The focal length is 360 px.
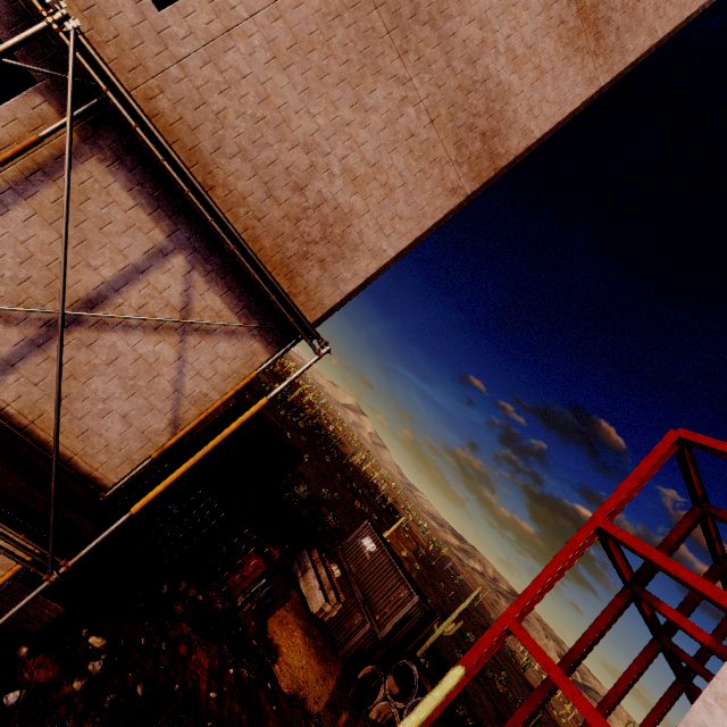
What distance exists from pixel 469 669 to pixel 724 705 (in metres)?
5.55

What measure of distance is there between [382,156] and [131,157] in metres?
3.83

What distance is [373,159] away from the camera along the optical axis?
6246 millimetres

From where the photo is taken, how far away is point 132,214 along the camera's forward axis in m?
5.17

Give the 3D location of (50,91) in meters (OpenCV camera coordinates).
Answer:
(-3.97, -3.45, 4.61)

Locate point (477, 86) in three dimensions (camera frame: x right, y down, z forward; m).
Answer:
(2.10, -5.08, 6.68)

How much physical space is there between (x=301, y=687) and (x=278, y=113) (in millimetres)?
18470

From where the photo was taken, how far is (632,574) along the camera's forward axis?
1247 cm

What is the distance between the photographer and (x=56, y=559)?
162 inches

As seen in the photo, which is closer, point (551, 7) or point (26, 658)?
point (551, 7)

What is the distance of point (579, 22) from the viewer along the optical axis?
7180 mm

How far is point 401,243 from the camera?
6.74 metres

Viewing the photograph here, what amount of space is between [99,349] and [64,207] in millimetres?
2473

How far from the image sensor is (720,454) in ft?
35.7

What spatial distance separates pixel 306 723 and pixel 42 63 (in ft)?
61.3

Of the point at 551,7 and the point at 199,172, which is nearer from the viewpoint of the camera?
the point at 199,172

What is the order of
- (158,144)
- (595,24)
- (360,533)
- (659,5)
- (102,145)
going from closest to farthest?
(158,144), (102,145), (595,24), (659,5), (360,533)

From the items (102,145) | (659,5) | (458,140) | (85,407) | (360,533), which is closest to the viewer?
(102,145)

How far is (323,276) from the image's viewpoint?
6336 millimetres

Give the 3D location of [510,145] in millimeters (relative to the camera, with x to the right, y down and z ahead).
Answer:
(2899, -4287, 7164)

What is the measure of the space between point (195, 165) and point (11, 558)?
17.7 ft

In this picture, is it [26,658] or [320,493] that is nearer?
[26,658]

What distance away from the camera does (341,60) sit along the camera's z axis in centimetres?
576
